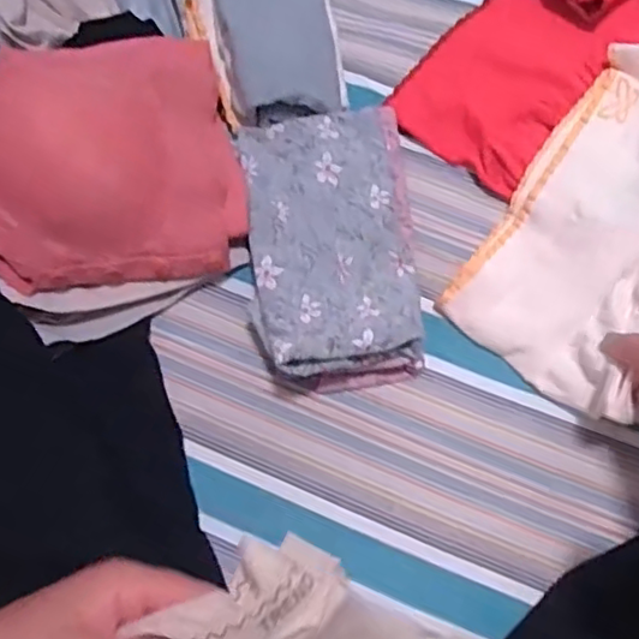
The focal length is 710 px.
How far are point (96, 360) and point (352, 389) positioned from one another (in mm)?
186

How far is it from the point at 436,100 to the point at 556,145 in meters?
0.103

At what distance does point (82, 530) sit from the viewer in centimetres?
47.8

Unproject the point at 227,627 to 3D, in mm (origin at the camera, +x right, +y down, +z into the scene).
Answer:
(-34, 114, 267)

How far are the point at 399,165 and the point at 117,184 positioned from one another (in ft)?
0.685

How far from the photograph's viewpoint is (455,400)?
51.0 centimetres

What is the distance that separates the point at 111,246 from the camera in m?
0.509

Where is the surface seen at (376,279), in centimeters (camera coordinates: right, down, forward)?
(4.1, -2.9, 50.4)

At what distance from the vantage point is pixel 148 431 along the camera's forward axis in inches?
19.64

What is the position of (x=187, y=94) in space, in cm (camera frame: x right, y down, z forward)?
(-9.7, -16.7, 53.2)

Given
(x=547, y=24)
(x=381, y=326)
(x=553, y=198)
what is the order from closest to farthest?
1. (x=381, y=326)
2. (x=553, y=198)
3. (x=547, y=24)

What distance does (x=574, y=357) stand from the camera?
49.5 centimetres

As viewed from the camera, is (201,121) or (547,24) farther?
(547,24)

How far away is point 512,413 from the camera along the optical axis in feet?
1.652

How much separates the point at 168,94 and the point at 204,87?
48mm

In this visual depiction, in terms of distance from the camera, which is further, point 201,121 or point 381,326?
point 201,121

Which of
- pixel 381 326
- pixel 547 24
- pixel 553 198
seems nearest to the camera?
pixel 381 326

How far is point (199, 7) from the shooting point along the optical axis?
0.618 m

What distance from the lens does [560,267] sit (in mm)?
516

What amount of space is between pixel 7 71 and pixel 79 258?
133 millimetres

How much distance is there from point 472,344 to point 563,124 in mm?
195

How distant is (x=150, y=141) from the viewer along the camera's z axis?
0.496 m
